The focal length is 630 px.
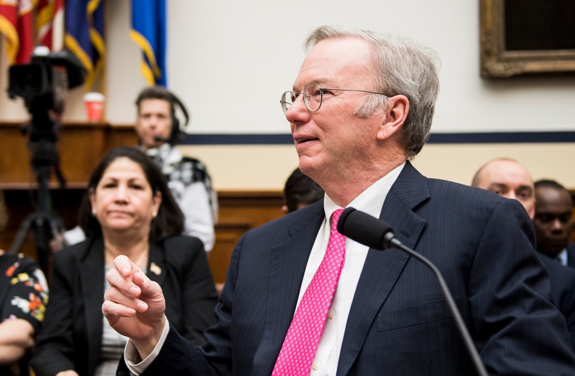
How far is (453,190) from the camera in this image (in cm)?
150

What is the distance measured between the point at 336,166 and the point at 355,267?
0.26 m

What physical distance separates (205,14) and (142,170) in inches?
87.1

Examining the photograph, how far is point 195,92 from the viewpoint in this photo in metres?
4.60

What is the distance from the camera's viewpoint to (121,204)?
2.60m

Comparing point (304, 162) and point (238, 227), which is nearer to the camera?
point (304, 162)

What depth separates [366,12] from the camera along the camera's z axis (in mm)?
4480

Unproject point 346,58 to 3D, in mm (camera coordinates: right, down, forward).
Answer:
(148, -325, 1585)

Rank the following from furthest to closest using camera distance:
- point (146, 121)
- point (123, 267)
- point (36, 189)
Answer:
point (36, 189) → point (146, 121) → point (123, 267)

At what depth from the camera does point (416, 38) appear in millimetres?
4367

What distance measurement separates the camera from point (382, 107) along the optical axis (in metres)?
1.58

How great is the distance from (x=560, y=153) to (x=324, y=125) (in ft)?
10.7

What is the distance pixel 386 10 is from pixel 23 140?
2685mm

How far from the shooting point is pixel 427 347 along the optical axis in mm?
1299

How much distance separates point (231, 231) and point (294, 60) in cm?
130

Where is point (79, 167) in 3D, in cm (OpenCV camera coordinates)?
(-142, -14, 433)

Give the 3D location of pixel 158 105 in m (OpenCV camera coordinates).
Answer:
(-0.71, -0.46, 3.49)

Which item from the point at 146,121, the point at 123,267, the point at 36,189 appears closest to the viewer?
the point at 123,267

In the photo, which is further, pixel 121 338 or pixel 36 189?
pixel 36 189

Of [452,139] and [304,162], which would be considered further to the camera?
[452,139]

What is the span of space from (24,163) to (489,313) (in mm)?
3819

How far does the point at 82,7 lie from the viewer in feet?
14.8

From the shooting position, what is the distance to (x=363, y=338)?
4.41 ft
